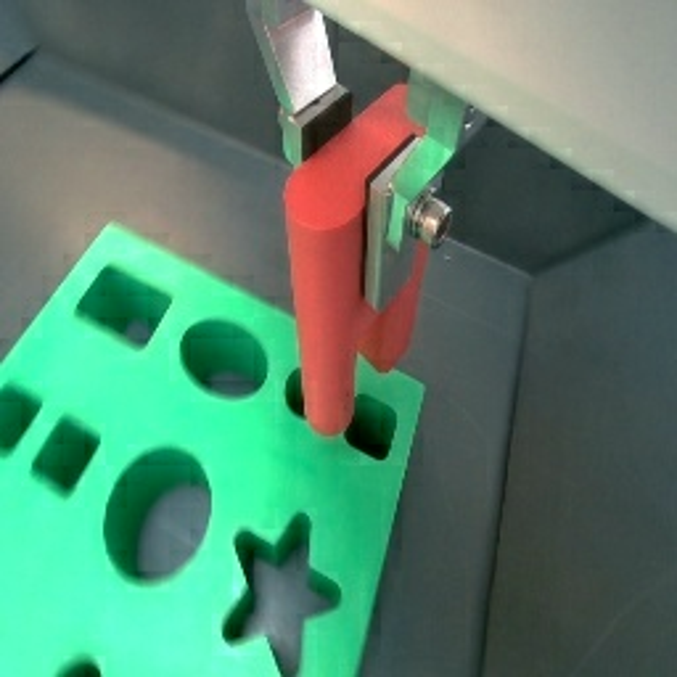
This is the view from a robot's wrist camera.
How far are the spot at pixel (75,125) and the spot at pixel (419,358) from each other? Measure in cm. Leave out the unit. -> 36.4
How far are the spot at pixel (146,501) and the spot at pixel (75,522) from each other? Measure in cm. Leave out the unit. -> 4.5
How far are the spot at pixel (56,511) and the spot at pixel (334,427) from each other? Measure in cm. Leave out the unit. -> 14.4
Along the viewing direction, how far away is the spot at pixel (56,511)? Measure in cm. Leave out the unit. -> 20.4
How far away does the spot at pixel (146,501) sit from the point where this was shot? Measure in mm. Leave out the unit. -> 244
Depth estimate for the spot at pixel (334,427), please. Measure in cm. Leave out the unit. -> 18.5
